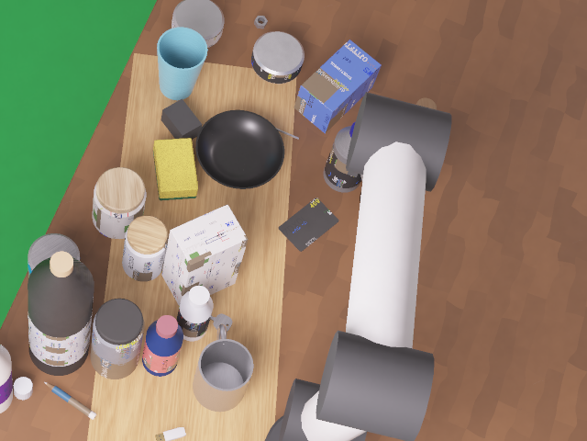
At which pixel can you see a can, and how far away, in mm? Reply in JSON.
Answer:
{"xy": [200, 18], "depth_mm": 2425}

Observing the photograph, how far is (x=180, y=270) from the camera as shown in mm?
2150

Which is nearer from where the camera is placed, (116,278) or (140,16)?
(116,278)

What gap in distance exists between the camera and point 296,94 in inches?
95.75

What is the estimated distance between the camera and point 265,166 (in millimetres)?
2355

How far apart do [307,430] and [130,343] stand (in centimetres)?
29.4

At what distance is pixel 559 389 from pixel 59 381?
2.495 ft

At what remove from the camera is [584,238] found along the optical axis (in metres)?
2.398

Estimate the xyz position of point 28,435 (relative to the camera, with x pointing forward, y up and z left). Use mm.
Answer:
(2116, -308, 379)

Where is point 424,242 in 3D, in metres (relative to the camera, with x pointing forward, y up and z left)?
(2.350, -0.034, -0.208)

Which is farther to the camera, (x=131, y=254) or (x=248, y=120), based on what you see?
(x=248, y=120)

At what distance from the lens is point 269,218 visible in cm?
232.5

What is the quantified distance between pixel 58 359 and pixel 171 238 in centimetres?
23.6

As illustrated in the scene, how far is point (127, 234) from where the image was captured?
217.1 centimetres

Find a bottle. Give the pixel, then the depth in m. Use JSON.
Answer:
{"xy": [162, 346], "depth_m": 2.091}

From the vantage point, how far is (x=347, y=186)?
92.35 inches

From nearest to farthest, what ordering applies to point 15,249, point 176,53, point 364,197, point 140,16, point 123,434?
1. point 364,197
2. point 123,434
3. point 176,53
4. point 15,249
5. point 140,16

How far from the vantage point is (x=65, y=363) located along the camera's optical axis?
2.119 meters

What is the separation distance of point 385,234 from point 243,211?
0.676 meters
